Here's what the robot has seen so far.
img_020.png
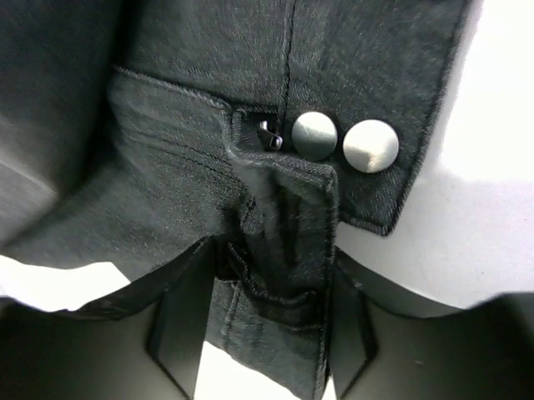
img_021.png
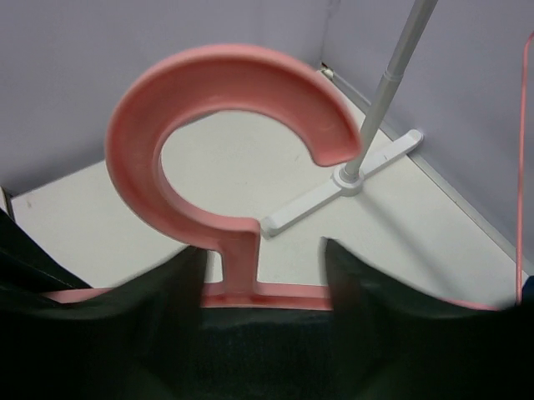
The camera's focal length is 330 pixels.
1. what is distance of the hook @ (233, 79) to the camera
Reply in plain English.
Estimated at 6.6 cm.
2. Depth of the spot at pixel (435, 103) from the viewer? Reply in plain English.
Around 58.0 cm.
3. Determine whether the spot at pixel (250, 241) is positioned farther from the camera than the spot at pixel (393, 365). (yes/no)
yes
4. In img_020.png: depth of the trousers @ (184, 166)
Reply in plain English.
Estimated at 14.9 cm.
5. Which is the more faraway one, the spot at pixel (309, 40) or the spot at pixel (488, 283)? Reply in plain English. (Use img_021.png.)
Looks like the spot at pixel (309, 40).
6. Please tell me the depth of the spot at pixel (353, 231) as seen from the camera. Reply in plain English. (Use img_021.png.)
Maybe 56.7 cm.
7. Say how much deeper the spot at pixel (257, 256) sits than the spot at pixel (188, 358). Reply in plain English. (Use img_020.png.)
Around 3.3 cm deeper.
